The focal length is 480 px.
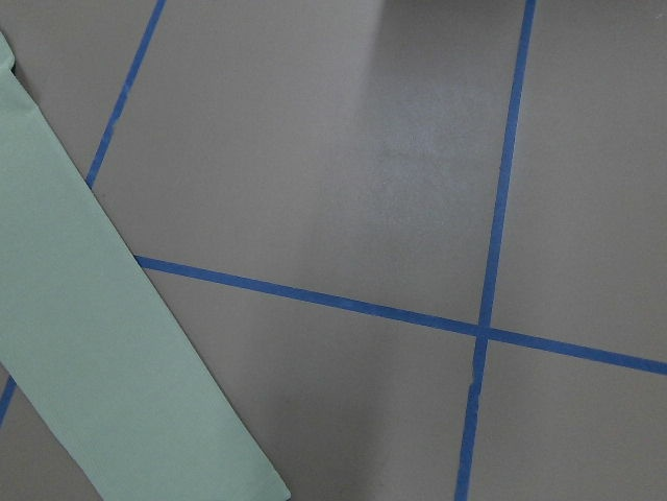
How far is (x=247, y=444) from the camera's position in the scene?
0.405 m

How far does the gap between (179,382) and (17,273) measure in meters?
0.198

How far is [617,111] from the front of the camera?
0.466 meters

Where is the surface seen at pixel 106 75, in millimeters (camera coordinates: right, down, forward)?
(-247, -187, 520)

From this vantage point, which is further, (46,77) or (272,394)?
(46,77)

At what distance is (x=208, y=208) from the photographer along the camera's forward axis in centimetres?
46.8

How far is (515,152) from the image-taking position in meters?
0.462

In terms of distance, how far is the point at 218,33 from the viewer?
0.525 meters

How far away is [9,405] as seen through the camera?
42.8 centimetres

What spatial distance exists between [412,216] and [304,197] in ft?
0.341

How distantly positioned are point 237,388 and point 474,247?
0.806 feet

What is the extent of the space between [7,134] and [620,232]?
0.618m

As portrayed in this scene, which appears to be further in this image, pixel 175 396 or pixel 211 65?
pixel 211 65

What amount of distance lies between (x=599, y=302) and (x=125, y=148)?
0.474 meters

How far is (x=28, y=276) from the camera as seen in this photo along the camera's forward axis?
0.461 meters

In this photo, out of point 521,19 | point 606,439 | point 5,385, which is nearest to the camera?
point 606,439

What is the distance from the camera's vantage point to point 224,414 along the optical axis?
41.2 centimetres

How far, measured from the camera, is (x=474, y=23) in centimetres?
50.6

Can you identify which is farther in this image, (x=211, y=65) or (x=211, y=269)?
(x=211, y=65)

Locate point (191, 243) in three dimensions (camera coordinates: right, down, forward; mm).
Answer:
(-137, -5, 459)

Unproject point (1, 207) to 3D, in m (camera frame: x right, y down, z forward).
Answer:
(-0.336, -0.042, 0.484)

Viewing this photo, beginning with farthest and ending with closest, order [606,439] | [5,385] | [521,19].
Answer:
[521,19]
[5,385]
[606,439]

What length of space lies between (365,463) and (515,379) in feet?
0.471
